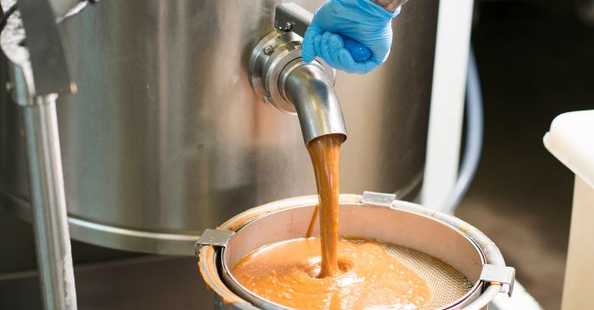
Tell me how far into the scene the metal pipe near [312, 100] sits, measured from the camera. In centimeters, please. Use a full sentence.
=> From the viewpoint of this photo, the metal pipe near [312, 100] is 98.1 centimetres away.
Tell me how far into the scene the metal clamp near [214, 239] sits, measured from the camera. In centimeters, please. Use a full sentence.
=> From the viewpoint of this photo, the metal clamp near [214, 239] is 102.6 centimetres away.
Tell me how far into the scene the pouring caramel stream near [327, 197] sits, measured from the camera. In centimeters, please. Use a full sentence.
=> From the viewpoint of this photo, the pouring caramel stream near [327, 197] is 103.7 centimetres away.
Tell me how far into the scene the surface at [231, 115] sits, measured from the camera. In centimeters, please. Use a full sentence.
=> From the viewpoint of this photo, the surface at [231, 115] is 107.5 centimetres away.
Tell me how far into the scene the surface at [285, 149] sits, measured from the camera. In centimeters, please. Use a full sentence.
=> From the viewpoint of this photo, the surface at [285, 149] is 111.9 centimetres away.
